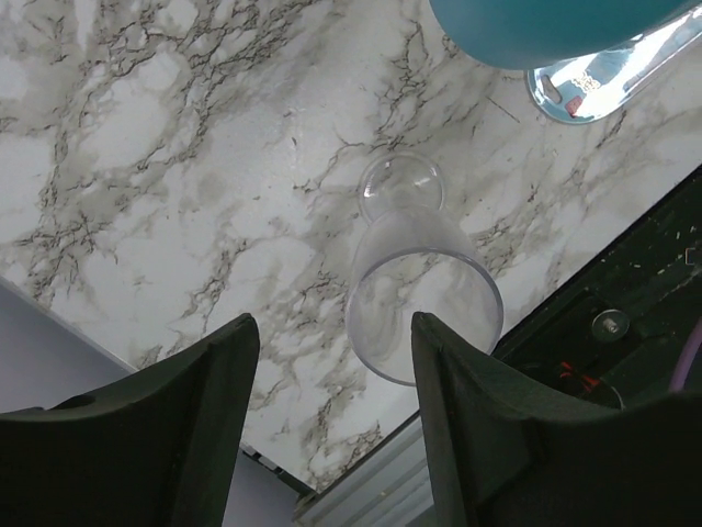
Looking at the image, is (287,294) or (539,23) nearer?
(539,23)

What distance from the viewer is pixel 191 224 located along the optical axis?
36.2 cm

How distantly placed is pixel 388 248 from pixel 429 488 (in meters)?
0.380

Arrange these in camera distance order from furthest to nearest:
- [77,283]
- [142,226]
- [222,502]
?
1. [77,283]
2. [142,226]
3. [222,502]

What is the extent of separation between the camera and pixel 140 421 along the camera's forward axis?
0.067 metres

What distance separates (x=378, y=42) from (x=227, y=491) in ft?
0.962

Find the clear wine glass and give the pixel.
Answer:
(423, 294)

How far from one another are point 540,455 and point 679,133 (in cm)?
35.6

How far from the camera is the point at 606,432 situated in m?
0.042

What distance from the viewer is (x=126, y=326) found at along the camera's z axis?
15.86 inches

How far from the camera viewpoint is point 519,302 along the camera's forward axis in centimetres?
36.5

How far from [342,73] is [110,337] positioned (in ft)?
1.056

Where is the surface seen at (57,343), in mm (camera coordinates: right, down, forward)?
(-292, 72, 418)

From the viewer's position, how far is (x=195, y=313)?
39.2 cm

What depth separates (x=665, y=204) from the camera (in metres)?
0.326

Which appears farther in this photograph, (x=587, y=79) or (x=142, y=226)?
(x=142, y=226)

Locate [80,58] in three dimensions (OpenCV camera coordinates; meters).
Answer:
(-0.207, -0.159, 0.321)

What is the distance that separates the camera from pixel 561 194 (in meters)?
0.330
